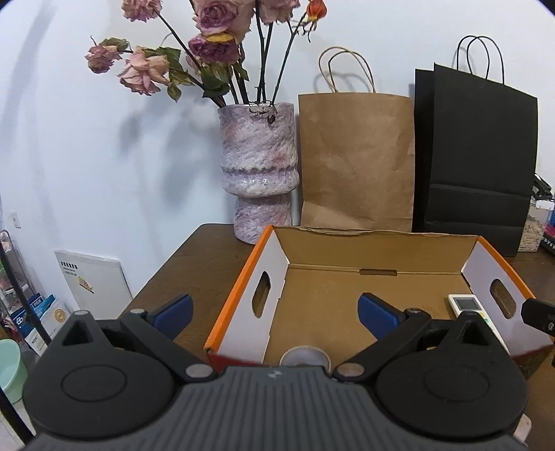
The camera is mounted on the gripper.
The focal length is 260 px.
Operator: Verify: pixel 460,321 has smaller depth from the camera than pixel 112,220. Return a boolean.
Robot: true
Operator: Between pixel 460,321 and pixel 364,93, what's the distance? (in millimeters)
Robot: 405mm
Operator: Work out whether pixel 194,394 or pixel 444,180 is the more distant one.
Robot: pixel 444,180
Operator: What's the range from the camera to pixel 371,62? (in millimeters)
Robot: 385mm
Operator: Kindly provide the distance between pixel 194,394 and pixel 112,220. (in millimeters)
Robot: 762mm
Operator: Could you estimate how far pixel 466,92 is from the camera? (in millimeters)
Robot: 287mm
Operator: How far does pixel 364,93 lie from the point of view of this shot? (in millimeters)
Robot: 372mm
